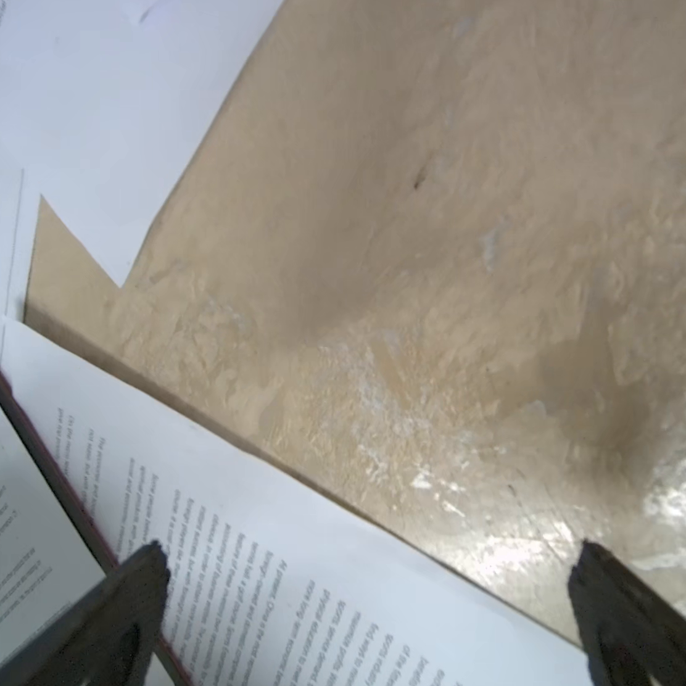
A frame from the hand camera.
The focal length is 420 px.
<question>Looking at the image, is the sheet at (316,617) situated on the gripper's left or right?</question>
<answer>left</answer>
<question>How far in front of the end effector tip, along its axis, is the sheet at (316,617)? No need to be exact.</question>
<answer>about 3 cm</answer>
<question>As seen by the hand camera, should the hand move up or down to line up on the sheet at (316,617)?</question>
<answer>down</answer>
